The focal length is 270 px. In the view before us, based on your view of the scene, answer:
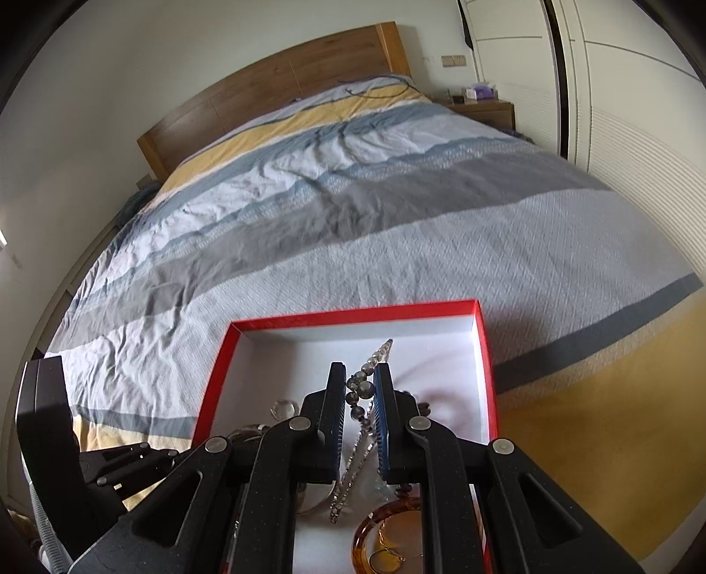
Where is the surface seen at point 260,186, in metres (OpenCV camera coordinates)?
(-0.233, -0.272, 0.575)

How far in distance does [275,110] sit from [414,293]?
1626 mm

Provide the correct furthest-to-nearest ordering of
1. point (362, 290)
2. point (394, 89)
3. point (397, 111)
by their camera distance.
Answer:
point (394, 89)
point (397, 111)
point (362, 290)

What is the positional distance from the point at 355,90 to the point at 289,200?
1.04 m

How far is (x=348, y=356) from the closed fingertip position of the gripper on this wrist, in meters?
0.08

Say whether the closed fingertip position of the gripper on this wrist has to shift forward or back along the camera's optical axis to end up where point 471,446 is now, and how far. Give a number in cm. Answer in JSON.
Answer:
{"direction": "back", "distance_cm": 6.1}

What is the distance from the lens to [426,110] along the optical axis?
0.74 meters

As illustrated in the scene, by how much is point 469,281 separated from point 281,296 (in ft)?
0.60

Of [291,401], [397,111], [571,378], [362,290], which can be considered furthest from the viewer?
[397,111]

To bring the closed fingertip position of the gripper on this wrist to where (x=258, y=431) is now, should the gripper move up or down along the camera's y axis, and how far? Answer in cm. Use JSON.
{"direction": "down", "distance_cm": 5.6}

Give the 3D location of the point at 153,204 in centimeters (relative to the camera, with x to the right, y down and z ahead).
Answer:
(-111.6, -52.4, 109.3)

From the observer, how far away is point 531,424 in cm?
13.2

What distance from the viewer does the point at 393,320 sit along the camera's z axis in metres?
0.19

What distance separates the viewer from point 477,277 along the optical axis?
0.22 m

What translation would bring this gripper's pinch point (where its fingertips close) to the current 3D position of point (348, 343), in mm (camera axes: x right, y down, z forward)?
(-9, -3, 85)

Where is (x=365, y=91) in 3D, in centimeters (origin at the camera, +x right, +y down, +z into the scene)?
(3.0, -99.5, 101.1)

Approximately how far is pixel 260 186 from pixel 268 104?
1153mm

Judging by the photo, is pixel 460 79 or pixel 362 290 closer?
pixel 362 290

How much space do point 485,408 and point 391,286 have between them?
0.13 m

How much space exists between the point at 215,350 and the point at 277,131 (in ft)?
3.79

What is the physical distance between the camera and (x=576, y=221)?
22.0 cm

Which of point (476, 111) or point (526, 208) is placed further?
point (476, 111)

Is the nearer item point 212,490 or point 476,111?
point 212,490

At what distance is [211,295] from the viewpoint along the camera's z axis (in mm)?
323

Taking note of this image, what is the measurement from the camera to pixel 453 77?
4.028 ft

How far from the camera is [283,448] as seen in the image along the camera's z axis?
0.207 feet

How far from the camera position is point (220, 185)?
73.9 cm
